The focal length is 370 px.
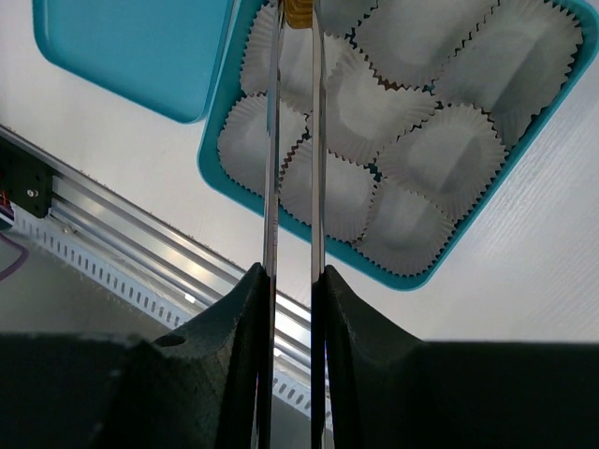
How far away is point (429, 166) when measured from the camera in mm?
242

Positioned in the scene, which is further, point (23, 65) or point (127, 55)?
point (23, 65)

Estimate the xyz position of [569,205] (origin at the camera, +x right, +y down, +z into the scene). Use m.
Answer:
(0.181, -0.013, 0.245)

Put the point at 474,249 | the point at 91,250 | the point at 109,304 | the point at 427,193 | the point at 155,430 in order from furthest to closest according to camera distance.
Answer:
the point at 109,304 > the point at 91,250 > the point at 474,249 > the point at 427,193 > the point at 155,430

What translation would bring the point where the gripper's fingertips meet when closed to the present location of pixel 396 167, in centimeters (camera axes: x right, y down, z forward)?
(6.8, -5.6, 10.0)

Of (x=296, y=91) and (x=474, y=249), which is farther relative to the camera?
(x=474, y=249)

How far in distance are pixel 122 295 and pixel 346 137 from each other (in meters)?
0.34

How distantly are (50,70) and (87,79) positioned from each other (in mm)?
53

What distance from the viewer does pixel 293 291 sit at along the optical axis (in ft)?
1.16

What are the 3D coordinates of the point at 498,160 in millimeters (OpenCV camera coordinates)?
(120, -39, 221)

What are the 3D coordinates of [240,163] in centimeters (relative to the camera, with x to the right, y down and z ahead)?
(-4.8, -4.8, 29.2)

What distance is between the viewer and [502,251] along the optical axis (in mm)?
272

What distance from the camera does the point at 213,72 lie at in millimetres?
294

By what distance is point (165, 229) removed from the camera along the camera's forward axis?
1.245 feet

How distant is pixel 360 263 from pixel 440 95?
0.398 ft

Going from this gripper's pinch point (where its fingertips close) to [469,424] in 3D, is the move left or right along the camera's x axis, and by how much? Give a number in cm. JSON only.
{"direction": "right", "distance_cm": 1.7}

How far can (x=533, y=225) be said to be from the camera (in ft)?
0.84

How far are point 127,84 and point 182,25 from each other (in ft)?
0.26

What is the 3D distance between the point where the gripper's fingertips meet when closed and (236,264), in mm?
225

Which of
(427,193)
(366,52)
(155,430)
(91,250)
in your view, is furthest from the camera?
(91,250)

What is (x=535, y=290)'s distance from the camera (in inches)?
10.77

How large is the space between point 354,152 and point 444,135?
5.9cm

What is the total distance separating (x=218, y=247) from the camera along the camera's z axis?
0.36 m

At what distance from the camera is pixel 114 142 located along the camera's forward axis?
1.179ft

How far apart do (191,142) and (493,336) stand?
1.008 feet

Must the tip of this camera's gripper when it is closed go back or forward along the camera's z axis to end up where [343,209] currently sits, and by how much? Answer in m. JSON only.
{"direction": "forward", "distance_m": 0.125}

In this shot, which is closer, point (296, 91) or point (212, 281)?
point (296, 91)
